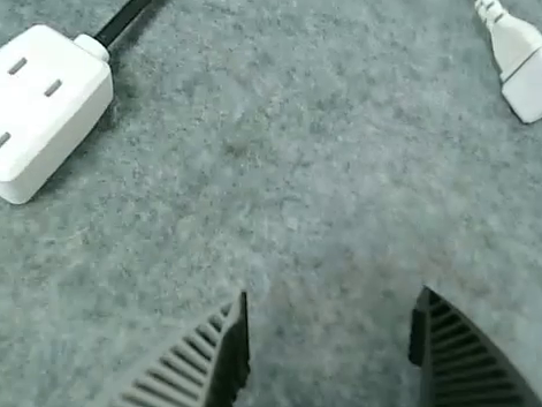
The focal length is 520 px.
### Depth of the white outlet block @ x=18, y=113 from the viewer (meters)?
0.138

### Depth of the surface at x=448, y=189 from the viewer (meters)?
0.180

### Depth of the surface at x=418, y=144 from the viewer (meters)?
0.184

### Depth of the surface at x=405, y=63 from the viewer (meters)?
0.194

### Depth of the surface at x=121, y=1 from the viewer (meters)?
0.174

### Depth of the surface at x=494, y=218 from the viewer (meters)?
0.181

